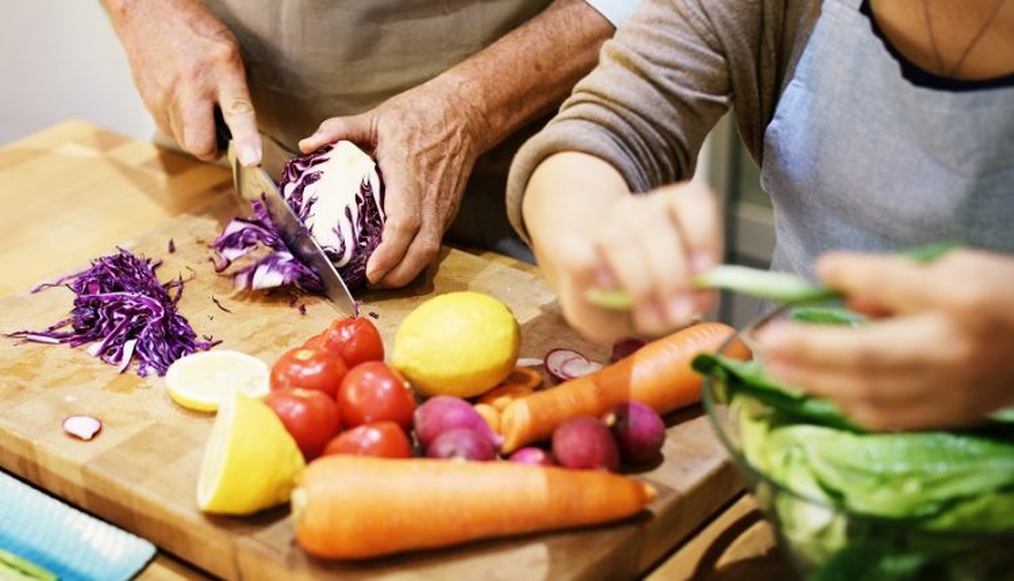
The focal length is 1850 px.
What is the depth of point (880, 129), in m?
1.070
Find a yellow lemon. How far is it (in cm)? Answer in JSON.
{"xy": [457, 345], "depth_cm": 107.7}
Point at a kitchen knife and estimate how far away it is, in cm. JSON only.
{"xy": [285, 223], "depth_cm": 129.1}
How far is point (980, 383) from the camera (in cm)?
79.1
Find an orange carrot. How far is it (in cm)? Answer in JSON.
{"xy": [446, 501], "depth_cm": 97.1}
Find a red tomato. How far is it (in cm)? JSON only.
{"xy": [372, 441], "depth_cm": 100.5}
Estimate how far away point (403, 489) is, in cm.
97.0
